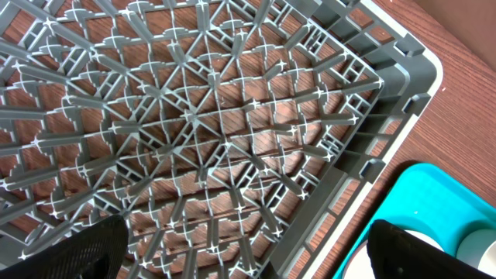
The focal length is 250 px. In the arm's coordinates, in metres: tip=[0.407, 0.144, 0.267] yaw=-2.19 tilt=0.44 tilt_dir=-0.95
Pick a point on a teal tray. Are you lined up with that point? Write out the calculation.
Teal tray: pixel (429, 205)
Spot straight below the gripper: (219, 156)
Offset right in the picture: about 0.349 m
Offset up in the picture: about -0.084 m
Picture right, in the arm's axes = (cos(yaw), sin(yaw)) = (cos(-2.19), sin(-2.19)) = (-0.580, -0.814)
Picture up, in the arm's axes = (-sin(yaw), cos(yaw)) = (0.814, -0.580)
Move = offset right * picture right + offset up * picture up = 0.349 * (-0.580, -0.814) + (-0.084) * (0.814, -0.580) = (-0.271, -0.235) m
Goal = tip + move = (0.407, 0.144) + (-0.271, -0.235) = (0.136, -0.091) m
Distance to move = sqrt((-0.271)^2 + (-0.235)^2) = 0.359 m
Lined up (within 0.02 m)? 0.359 >= 0.02, so no
